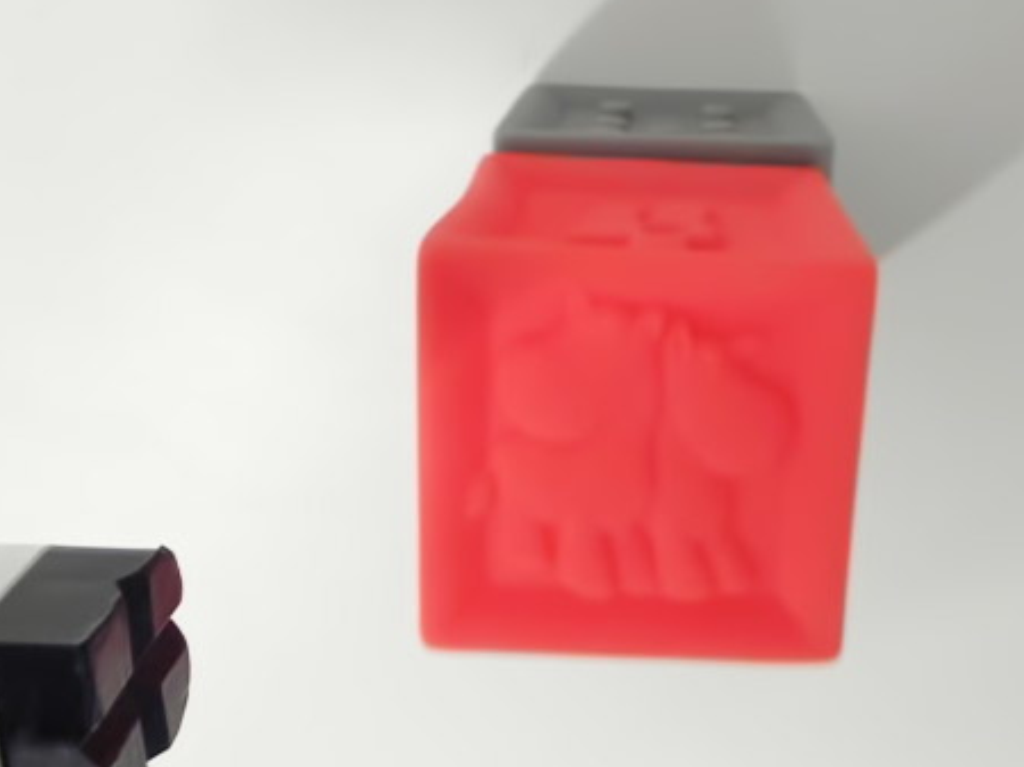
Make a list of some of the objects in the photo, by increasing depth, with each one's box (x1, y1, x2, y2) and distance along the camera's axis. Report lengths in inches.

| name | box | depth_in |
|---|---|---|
| red toy block | [419, 152, 876, 660] | 5.5 |
| gray toy block | [494, 84, 833, 175] | 7.8 |

